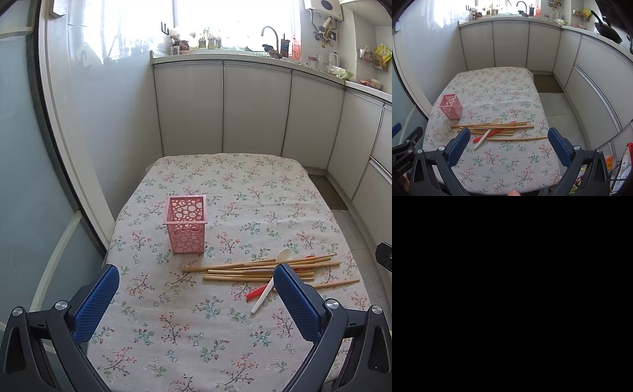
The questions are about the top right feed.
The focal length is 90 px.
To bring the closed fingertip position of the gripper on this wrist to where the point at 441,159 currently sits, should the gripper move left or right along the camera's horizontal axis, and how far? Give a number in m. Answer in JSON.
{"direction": "left", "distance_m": 0.058}

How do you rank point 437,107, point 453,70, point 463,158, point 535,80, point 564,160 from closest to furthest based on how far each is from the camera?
point 564,160 → point 463,158 → point 437,107 → point 453,70 → point 535,80

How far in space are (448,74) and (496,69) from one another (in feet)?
1.638

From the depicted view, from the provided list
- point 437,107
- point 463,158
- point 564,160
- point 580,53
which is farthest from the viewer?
point 580,53

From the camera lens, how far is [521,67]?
3.784 feet

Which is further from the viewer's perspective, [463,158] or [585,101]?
[585,101]

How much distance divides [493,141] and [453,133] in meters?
0.189

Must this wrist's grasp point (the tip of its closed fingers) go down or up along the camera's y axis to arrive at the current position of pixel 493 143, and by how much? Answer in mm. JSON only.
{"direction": "down", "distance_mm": 122}

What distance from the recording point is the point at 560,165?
1.567 feet

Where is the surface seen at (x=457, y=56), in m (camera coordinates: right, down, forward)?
(-0.598, -0.520, 0.844)

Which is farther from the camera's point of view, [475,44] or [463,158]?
[475,44]

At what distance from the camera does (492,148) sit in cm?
30.9

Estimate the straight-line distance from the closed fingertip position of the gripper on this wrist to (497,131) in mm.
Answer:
241

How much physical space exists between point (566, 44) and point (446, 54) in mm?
1247

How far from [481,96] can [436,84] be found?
464 millimetres

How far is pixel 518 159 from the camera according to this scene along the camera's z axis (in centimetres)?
28.3

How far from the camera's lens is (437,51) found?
1.674 feet

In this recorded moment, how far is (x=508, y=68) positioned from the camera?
693 mm

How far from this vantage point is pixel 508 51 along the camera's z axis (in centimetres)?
99.3

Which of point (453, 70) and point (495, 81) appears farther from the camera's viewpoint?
point (453, 70)

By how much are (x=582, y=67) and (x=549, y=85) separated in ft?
1.813

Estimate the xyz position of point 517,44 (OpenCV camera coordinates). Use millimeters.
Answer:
(90, -670, 929)

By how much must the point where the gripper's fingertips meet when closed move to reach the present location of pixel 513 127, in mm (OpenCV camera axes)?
(13, 64, 229)

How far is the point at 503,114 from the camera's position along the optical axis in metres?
0.418

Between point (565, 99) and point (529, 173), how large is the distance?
0.941 m

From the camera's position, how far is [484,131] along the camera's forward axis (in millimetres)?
351

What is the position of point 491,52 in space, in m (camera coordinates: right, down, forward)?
(-0.219, -0.601, 0.997)
